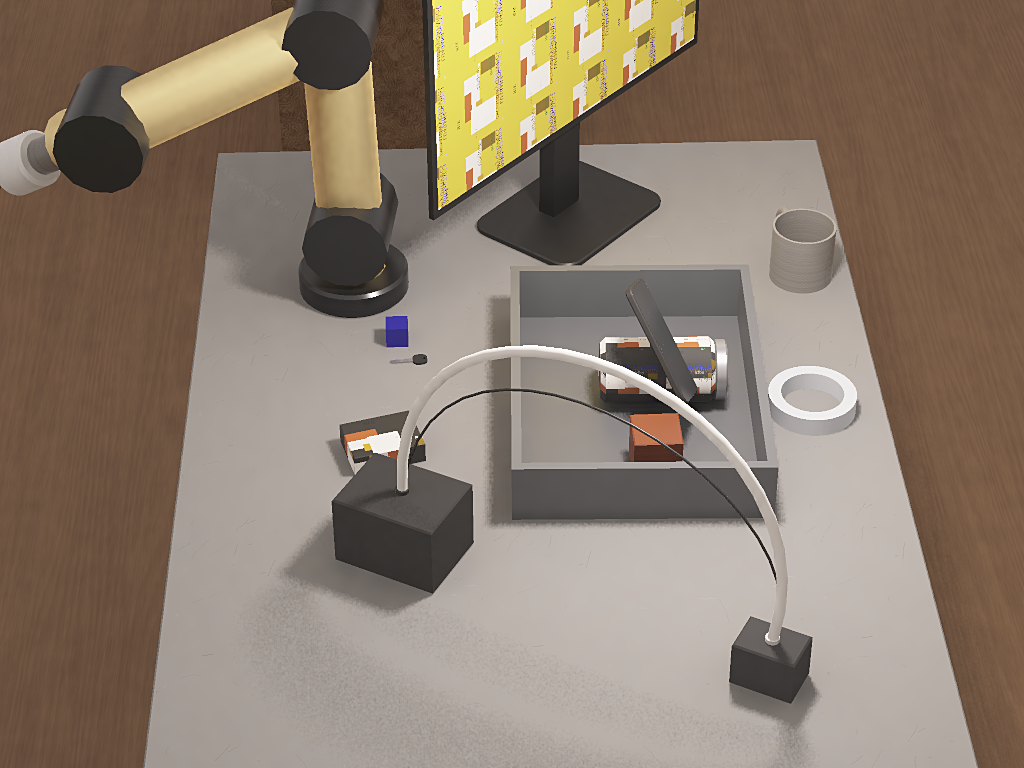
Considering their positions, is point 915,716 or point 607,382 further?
point 607,382

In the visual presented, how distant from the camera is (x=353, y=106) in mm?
2841

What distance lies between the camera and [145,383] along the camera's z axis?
156.15 inches

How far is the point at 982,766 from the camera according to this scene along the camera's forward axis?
10.712 ft

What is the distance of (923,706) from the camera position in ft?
8.023

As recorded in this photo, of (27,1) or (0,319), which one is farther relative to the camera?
(27,1)

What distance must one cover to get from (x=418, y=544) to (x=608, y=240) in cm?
71.2

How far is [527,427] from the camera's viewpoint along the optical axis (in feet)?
9.224

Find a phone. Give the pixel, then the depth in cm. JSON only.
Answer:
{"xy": [661, 340], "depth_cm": 274.4}

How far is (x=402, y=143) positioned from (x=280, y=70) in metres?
1.532

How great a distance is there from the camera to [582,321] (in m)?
2.981

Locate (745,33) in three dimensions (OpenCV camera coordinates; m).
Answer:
(0.488, -0.732, 4.904)

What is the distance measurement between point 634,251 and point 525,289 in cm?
21.5

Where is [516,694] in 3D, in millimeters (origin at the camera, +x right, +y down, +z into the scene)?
(5, 326, 2462)

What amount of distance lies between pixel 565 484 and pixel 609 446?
0.484 feet

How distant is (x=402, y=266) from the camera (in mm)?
3024

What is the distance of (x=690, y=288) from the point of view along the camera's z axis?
296.2 cm

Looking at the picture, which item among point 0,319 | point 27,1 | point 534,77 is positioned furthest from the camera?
point 27,1
